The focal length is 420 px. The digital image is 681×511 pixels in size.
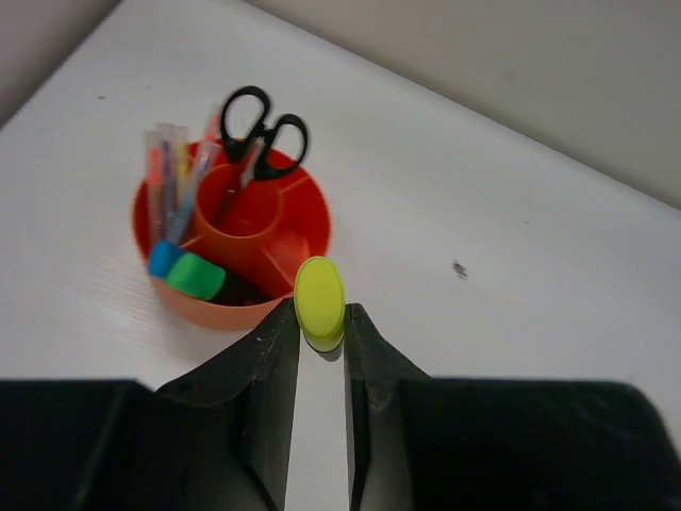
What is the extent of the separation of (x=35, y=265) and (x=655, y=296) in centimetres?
70.7

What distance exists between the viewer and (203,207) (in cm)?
31.4

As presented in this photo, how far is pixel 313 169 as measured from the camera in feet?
1.549

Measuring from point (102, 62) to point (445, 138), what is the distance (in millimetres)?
419

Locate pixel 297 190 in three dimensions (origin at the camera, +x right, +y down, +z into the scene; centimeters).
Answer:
(-3.4, -6.3, 36.3)

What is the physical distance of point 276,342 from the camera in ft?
0.333

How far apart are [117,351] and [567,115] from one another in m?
0.610

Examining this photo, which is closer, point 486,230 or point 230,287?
point 230,287

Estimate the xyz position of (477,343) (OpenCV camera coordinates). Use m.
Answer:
(0.149, 0.086, 0.439)

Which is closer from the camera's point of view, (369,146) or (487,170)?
(369,146)

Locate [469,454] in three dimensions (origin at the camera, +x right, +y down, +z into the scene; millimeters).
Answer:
(10, 14, 30)

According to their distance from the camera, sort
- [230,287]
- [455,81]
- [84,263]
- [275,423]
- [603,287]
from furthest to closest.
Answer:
[455,81]
[603,287]
[84,263]
[230,287]
[275,423]

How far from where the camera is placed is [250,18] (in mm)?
544

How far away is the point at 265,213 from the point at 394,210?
0.645ft

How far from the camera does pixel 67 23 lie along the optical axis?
18.25 inches

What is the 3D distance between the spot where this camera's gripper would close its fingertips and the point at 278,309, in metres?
0.021

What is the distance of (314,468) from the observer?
34.7 centimetres

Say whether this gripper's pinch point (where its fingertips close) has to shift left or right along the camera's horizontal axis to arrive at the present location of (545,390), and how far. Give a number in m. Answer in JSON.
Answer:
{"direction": "right", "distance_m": 0.022}

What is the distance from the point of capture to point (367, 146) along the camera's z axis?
0.509 metres

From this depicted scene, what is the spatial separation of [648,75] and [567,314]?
301 mm

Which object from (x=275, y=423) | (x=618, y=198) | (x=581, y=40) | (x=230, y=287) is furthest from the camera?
(x=618, y=198)

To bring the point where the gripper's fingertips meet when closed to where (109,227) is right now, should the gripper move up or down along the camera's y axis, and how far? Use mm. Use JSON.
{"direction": "up", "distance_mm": 49}

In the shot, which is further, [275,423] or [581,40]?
[581,40]

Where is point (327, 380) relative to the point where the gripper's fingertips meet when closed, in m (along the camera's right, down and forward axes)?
(-0.003, 0.091, 0.231)

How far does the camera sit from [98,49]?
0.458 m

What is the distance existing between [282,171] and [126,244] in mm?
178

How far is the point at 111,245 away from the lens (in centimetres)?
37.6
